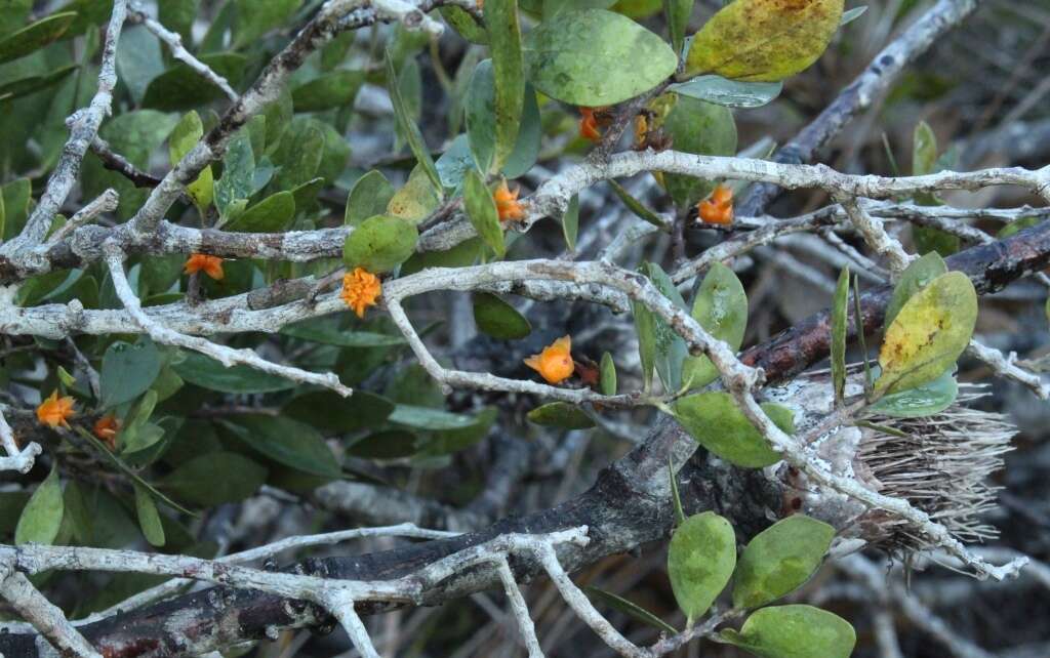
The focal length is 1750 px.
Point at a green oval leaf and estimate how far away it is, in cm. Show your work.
Position in the image: (596, 57)
Edges: (525, 54), (677, 60)
Span in pixels = sqrt((677 - 525)^2 + (60 - 54)^2) = 152 px
True span: about 4.2 cm
Depth = focal length * true span / span in pixels = 1750 * 4.2 / 152 = 48.4 cm
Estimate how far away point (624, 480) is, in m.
0.576
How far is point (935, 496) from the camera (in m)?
0.573
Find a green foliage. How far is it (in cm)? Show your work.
Position in the image: (730, 427)
Edges: (672, 407), (779, 454)
Span in pixels = sqrt((779 - 672)^2 + (454 - 407)^2) = 117 px
True span: about 3.3 cm
Depth = focal length * true span / span in pixels = 1750 * 3.3 / 117 = 49.4 cm
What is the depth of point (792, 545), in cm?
50.7
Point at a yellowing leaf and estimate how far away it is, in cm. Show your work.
Position in the image: (928, 334)
Edges: (883, 393), (968, 278)
Span in pixels = sqrt((968 - 883)^2 + (393 - 278)^2) = 143 px
True span: about 3.9 cm
Depth = focal length * true span / span in pixels = 1750 * 3.9 / 143 = 47.7 cm
